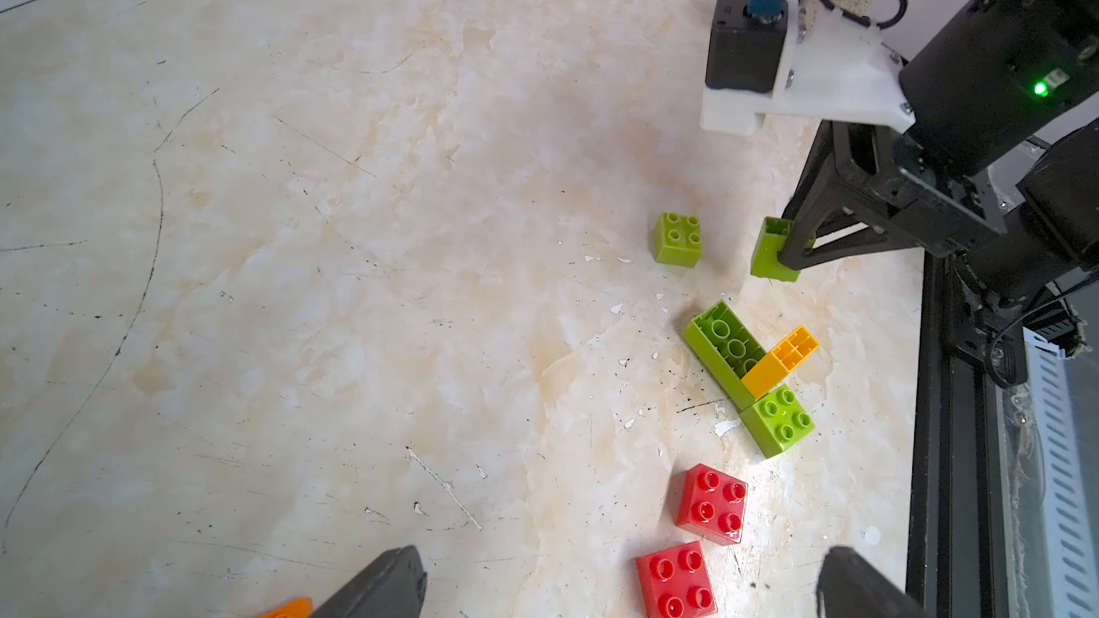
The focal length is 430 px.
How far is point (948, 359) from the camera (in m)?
0.357
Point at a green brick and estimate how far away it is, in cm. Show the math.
Location: (717, 336)
Endpoints: (710, 371), (753, 337)
Size in pixels = √((753 − 710)² + (371 − 337)²) = 55 px
Real size ≈ 3.6 cm
Depth = focal length × real size / size in pixels = 430 × 3.6 / 55 = 28.1 cm
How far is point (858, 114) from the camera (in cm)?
18.7
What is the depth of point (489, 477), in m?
0.237
